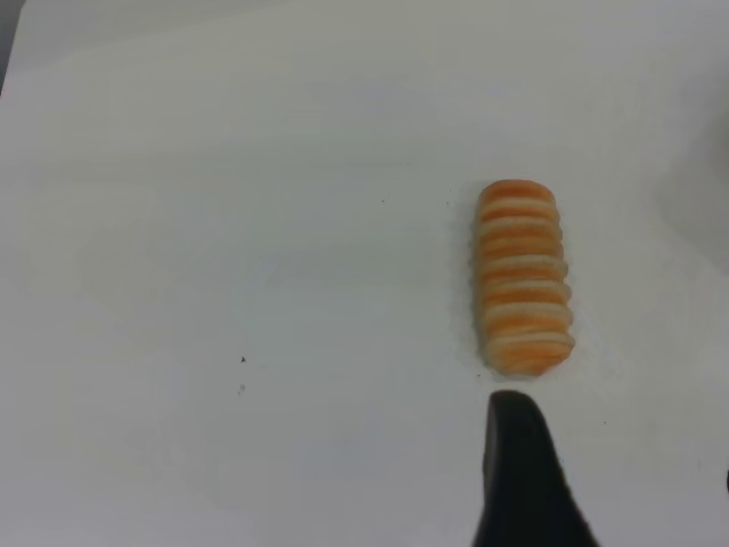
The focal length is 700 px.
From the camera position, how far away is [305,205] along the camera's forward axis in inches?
21.38

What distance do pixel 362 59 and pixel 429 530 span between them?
1.259 ft

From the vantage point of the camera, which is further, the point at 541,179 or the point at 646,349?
the point at 541,179

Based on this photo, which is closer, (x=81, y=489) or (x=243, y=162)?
(x=81, y=489)

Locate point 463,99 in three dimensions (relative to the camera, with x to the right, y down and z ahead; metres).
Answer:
(0.076, -0.152, 0.583)

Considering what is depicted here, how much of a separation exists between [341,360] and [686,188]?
0.989 feet

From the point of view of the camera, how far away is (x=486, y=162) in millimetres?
559

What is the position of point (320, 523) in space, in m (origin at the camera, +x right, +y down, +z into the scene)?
(-0.033, 0.155, 0.449)

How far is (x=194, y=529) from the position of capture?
0.448m

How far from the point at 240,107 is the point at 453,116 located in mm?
176

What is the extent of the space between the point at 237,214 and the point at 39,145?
174 mm

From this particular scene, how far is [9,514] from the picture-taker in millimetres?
452

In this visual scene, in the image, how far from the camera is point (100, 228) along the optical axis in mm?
535

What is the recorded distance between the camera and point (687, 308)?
1.669 ft

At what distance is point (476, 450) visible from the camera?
1.533 feet

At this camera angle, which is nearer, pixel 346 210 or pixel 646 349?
pixel 646 349

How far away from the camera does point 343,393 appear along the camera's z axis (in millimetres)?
483

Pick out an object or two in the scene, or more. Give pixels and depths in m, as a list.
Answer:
- bread (522,279): 0.475 m
